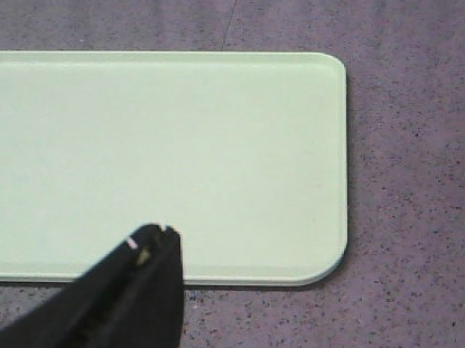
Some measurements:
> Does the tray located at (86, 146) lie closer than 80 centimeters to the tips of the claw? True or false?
True.
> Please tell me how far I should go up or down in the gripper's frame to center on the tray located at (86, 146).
11.8 centimeters down.
